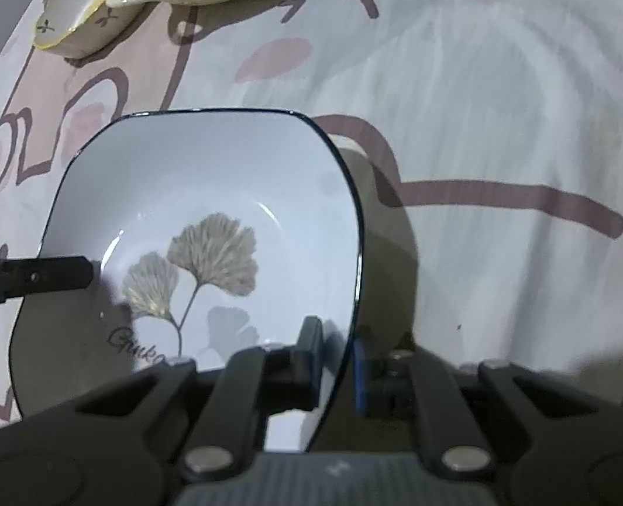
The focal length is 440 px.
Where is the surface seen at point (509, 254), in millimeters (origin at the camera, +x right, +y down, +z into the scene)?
(90, 1, 184)

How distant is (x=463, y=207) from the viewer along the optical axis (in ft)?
0.647

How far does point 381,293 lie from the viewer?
7.98 inches

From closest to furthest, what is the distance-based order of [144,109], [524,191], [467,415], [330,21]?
[467,415] < [524,191] < [330,21] < [144,109]

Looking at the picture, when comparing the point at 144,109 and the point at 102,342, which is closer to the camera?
the point at 102,342

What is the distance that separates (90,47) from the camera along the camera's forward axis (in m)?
0.343

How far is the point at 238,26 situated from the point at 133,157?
0.502 feet

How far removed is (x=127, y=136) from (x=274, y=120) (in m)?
0.080

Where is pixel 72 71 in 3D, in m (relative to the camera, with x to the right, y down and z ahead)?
(-0.249, -0.183, 0.370)

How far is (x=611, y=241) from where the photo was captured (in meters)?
0.166

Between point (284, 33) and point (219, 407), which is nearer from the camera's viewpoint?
point (219, 407)

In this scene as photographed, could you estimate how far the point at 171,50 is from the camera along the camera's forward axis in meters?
0.311

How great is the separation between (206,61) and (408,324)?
233 millimetres

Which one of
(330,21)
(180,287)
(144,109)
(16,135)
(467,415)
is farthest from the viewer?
(16,135)

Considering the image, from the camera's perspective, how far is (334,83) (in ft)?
0.793

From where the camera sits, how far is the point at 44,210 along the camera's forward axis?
0.325m

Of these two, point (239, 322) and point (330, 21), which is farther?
point (330, 21)

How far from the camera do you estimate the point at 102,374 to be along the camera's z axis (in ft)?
0.667

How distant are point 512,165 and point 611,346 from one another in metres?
0.098

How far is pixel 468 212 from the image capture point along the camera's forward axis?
196 mm

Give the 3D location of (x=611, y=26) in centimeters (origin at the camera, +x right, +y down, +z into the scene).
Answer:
(17.4, -13.2, 18.4)

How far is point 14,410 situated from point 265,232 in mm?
283

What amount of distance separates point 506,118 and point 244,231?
0.467ft
